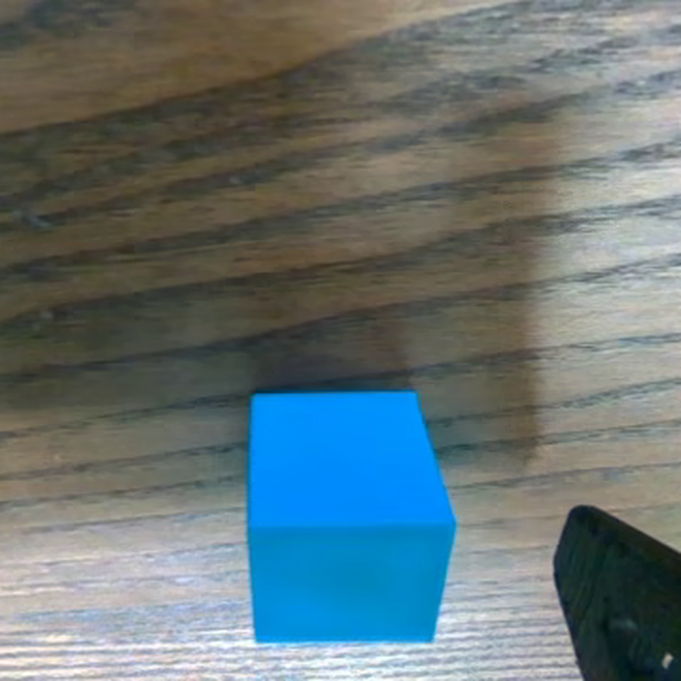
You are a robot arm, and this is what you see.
lens-to-blue cube near [349, 511] distance ... 76 mm
the blue cube near [349, 511] left/right of gripper ... right
